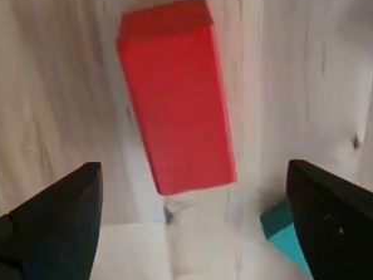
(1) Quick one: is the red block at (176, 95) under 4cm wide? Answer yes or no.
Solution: yes
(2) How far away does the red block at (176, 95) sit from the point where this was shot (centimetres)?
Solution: 12.9cm
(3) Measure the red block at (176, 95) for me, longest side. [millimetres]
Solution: 67mm
